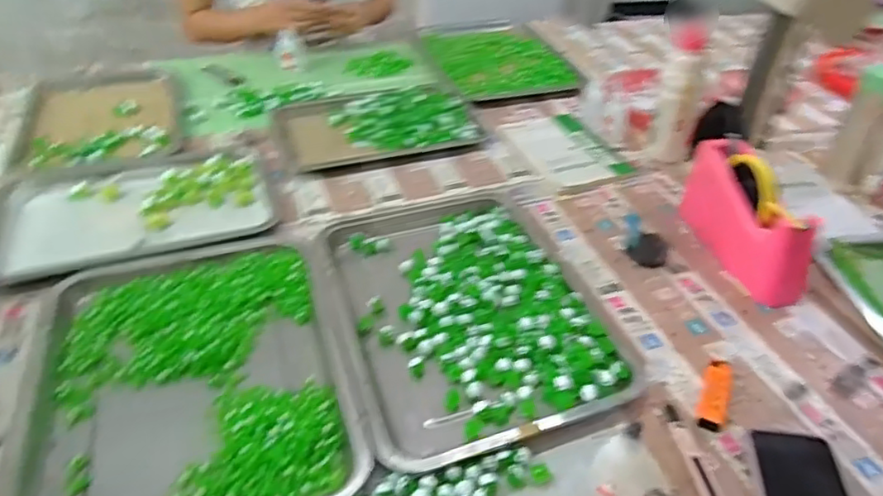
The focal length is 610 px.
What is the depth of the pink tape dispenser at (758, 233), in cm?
73.4
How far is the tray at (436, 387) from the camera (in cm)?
65.9
